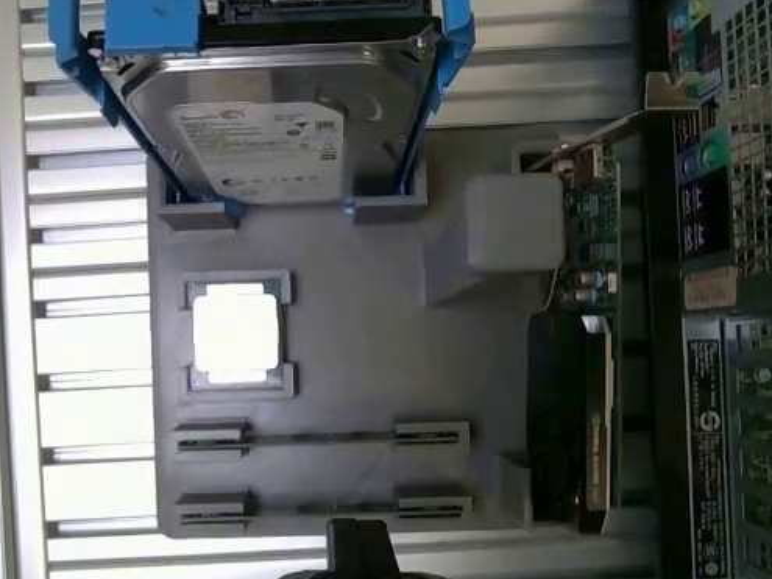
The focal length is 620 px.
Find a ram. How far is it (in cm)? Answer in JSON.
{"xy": [318, 507], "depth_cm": 31.9}
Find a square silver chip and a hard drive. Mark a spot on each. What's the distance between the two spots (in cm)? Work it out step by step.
Square silver chip: at (239, 336), depth ~ 30.8 cm
Hard drive: at (275, 124), depth ~ 21.6 cm
Difference across the image ~ 7.6 cm
Depth difference = 30.8 - 21.6 = 9.2 cm
Distance = sqrt(difference across the image**2 + depth difference**2) = sqrt(7.6**2 + 9.2**2) = 11.9 cm
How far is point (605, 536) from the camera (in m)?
0.32
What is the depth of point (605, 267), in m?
0.24
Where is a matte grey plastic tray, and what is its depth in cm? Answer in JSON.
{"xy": [437, 359], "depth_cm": 31.7}
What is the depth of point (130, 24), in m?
0.17
